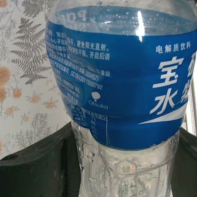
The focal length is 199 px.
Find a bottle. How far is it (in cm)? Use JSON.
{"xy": [122, 75], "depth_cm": 6.1}
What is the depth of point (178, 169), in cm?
10.0
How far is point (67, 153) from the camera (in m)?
0.099
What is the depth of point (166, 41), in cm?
5.8
